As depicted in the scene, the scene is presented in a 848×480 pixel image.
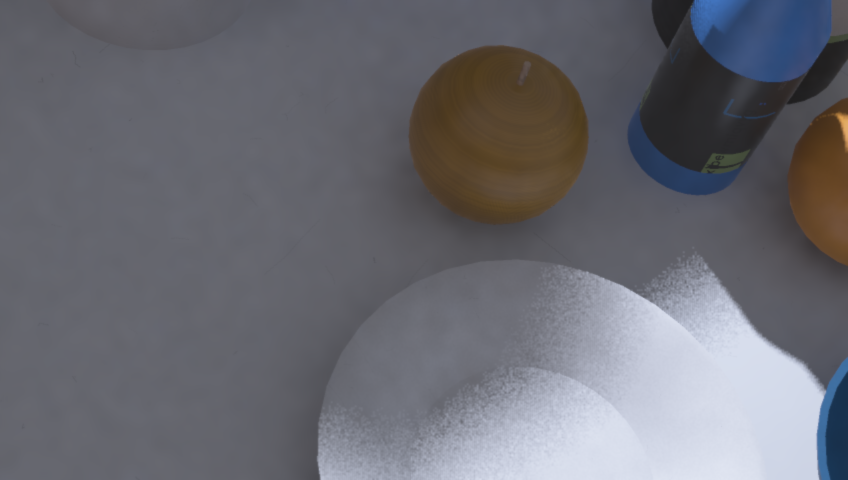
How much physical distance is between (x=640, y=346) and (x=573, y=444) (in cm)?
4.3

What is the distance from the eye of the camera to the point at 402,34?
1.843ft

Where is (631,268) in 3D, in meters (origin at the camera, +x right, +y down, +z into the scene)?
(0.078, 0.011, 0.521)

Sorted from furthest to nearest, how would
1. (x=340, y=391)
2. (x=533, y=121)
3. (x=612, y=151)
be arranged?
(x=612, y=151)
(x=533, y=121)
(x=340, y=391)

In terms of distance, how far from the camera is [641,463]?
1.548 ft

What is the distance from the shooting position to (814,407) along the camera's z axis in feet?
1.65

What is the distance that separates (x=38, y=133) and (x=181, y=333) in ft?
0.32

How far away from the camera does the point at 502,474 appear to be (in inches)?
18.06

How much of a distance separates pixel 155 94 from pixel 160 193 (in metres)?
0.04

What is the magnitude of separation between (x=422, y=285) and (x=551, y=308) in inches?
1.90

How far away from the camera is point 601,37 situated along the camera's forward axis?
584 mm

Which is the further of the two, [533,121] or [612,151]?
[612,151]

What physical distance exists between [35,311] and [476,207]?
15.5 cm

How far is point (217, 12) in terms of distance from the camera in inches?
20.85

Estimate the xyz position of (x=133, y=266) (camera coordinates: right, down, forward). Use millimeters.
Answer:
(-101, 9, 478)

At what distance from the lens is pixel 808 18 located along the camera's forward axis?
0.47 m

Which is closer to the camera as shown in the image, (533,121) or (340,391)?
(340,391)

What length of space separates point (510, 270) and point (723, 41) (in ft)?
0.36

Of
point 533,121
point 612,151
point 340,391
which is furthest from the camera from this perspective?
point 612,151

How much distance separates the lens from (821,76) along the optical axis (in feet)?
1.89

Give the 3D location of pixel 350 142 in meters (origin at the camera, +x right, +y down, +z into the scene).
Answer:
(-0.028, -0.037, 0.526)

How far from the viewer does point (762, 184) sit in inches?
21.94
